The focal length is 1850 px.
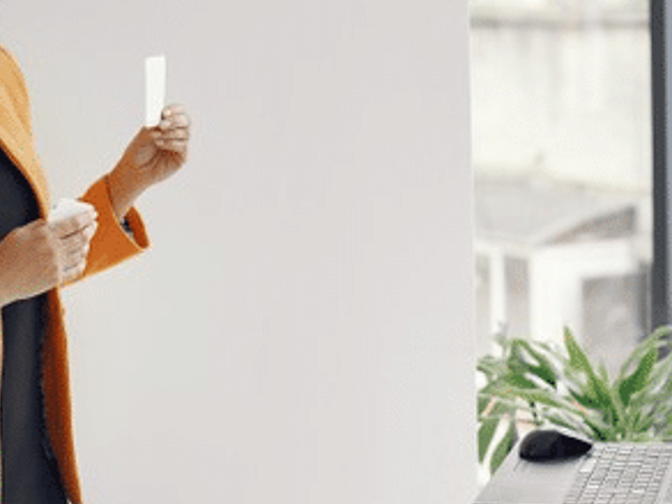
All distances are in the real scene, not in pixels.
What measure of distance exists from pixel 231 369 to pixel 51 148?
462 millimetres

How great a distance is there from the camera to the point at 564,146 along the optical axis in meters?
4.51

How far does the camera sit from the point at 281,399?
9.79ft

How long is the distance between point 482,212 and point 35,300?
2.23 metres

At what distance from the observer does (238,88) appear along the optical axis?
2904 millimetres

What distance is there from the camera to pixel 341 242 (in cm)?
299

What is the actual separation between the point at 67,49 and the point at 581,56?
1.99 meters

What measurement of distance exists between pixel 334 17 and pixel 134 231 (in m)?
0.59

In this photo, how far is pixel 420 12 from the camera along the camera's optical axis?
118 inches

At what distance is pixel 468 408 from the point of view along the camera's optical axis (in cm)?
311

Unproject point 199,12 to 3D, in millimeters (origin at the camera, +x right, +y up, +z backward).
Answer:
(-212, 371, -2863)

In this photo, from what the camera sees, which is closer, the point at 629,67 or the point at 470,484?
the point at 470,484

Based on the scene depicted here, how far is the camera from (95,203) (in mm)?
2550

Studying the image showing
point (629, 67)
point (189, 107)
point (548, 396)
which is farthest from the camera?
point (629, 67)

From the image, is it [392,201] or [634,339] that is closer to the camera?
[392,201]

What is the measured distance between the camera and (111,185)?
256cm

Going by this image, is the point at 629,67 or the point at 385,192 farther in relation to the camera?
the point at 629,67

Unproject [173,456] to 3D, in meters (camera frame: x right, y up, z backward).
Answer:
(-0.26, -0.32, -2.91)

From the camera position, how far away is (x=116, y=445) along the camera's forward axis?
9.41 ft

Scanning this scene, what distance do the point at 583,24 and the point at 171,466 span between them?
6.54ft

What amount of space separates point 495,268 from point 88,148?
6.17 feet

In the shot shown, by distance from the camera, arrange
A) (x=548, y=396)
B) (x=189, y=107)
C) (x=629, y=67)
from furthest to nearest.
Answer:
(x=629, y=67) > (x=548, y=396) > (x=189, y=107)

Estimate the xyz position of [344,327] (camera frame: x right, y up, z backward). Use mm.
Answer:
(13, -123, -3010)
